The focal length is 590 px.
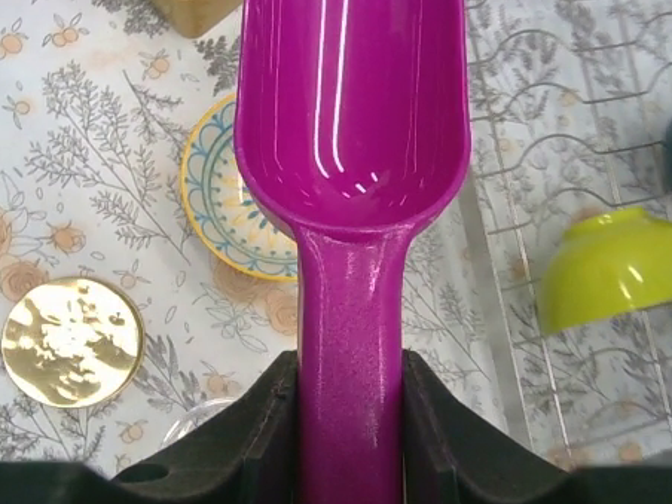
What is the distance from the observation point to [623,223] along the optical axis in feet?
1.100

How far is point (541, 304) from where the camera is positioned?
36.5cm

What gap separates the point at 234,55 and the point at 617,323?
1.147 ft

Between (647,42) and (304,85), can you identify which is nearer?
(304,85)

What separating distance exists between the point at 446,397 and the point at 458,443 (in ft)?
0.069

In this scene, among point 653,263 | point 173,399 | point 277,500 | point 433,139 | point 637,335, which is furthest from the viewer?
point 637,335

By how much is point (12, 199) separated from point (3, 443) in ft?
0.511

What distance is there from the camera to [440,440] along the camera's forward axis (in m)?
0.086

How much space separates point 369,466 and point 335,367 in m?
0.021

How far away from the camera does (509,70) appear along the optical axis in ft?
1.484

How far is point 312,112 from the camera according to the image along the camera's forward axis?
0.156 metres

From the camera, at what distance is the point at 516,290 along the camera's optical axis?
43.2cm

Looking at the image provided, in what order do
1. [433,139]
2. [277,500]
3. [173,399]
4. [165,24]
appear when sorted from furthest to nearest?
[165,24]
[173,399]
[433,139]
[277,500]

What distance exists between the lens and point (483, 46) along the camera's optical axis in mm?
451

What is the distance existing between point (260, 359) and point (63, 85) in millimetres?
224

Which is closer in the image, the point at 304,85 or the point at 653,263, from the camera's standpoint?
the point at 304,85

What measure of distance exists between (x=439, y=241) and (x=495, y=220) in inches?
1.88

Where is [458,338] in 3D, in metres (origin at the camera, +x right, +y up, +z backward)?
(0.090, -0.063, -0.422)

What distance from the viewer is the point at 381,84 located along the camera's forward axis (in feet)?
0.511

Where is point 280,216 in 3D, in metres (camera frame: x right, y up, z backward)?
(-0.012, 0.008, -0.133)

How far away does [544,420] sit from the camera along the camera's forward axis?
1.395ft

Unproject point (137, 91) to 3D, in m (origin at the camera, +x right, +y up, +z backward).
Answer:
(-0.134, 0.108, -0.406)

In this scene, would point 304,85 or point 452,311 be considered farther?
point 452,311
